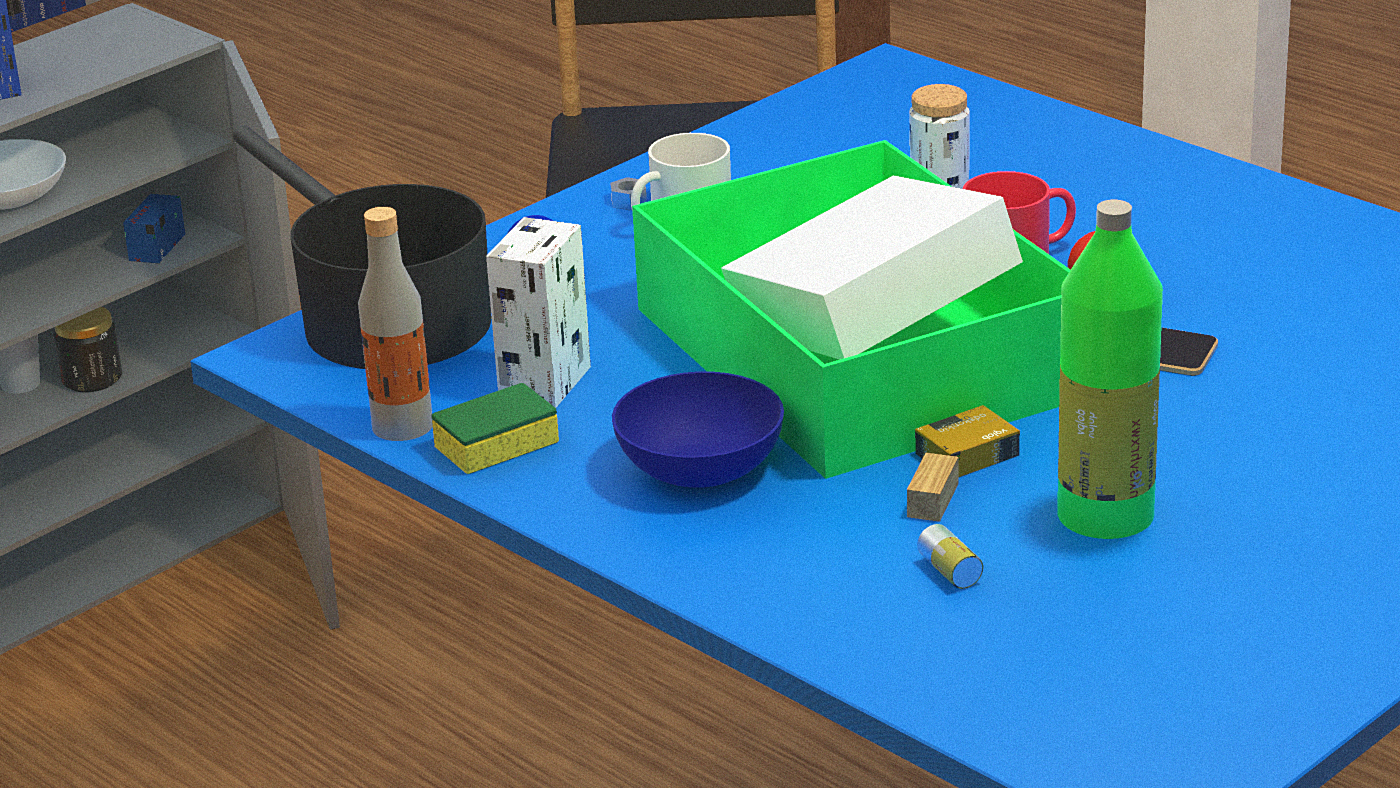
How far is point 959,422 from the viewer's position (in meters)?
2.821

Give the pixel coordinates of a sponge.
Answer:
(495, 428)

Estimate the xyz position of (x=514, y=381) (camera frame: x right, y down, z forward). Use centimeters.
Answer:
(-18.3, -1.2, 293.7)

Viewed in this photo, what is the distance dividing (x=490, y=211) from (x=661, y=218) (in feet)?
7.096

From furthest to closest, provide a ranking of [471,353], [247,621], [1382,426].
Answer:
[247,621], [471,353], [1382,426]

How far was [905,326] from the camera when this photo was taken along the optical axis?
285.0cm

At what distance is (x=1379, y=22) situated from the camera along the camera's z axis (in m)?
5.764

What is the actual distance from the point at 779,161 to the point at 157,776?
1157 mm

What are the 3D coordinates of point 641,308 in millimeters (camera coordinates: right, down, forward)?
(-61, -89, 3102)

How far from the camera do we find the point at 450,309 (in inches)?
118.51

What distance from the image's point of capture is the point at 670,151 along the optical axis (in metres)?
3.282

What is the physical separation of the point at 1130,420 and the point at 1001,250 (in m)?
0.323

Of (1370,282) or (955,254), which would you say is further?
(1370,282)

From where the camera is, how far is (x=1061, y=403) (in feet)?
8.716

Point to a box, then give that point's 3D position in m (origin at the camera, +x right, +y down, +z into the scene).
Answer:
(970, 439), at (0.254, 0.043, 2.792)

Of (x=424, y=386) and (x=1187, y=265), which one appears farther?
(x=1187, y=265)

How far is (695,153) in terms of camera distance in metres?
3.289

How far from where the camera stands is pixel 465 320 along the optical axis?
303.2cm

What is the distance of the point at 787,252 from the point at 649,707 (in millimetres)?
1109
